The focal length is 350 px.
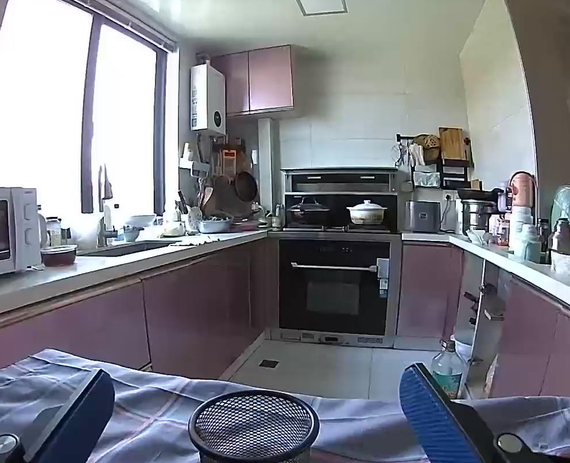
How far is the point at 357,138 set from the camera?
282.0cm

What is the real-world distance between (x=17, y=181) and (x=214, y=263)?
1.03m

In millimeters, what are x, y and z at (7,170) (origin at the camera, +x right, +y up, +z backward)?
(-1181, 307, -1161)

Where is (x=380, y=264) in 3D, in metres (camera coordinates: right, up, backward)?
(0.636, -0.210, -2.269)

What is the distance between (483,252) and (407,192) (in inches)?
53.91

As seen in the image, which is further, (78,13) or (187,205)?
(187,205)

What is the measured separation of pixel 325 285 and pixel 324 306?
0.15 m

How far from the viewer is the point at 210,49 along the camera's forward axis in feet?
8.70

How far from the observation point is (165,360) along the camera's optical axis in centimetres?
122.9

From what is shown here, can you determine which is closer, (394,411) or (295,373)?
(394,411)

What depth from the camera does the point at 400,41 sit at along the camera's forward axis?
244.4 cm

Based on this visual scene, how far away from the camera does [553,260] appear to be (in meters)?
0.84

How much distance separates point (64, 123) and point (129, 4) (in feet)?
3.12

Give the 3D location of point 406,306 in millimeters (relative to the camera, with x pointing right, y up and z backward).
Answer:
(830, -487, -2261)

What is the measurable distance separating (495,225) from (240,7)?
2065mm

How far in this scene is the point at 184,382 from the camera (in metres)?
0.42

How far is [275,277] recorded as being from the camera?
8.123 feet

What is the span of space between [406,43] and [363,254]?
5.811ft

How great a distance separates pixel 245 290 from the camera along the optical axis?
2126mm

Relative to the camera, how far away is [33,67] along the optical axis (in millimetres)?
1234

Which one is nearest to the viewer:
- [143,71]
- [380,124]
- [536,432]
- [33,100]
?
[536,432]

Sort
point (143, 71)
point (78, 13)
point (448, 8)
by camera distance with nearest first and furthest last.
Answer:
point (78, 13) → point (448, 8) → point (143, 71)

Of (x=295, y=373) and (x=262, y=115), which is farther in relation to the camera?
(x=262, y=115)
